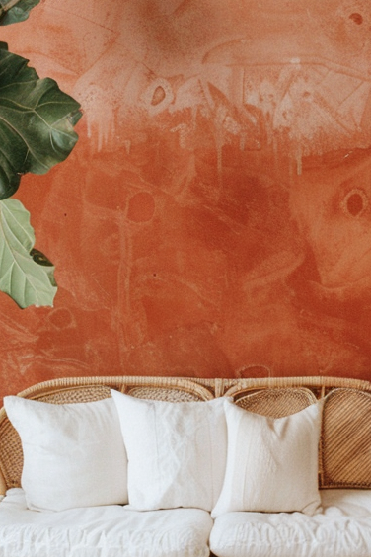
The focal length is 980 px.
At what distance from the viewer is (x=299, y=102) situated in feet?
12.3

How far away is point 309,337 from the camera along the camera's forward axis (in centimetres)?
379

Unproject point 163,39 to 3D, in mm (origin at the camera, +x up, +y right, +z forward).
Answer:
(917, -84, 3760)

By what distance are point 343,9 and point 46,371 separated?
71.0 inches

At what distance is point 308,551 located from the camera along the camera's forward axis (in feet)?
9.99

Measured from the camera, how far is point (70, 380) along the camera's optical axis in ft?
12.1

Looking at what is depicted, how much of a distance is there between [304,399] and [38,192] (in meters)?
1.28

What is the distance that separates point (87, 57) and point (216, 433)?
150 centimetres

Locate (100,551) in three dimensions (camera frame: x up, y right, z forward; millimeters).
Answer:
(-835, -259, 3064)

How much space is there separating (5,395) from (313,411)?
3.96 feet

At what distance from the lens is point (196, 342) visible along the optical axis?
3.82 meters

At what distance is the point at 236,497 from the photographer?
3327 mm

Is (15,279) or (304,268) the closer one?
(15,279)

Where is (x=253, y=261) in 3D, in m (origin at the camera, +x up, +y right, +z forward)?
(0.07, 0.26, 3.79)

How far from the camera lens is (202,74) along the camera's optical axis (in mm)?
3755

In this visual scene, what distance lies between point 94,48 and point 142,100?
10.6 inches

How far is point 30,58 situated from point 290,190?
112 cm

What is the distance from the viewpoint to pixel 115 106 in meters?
3.78

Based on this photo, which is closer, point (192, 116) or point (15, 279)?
point (15, 279)

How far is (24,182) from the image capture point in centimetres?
380
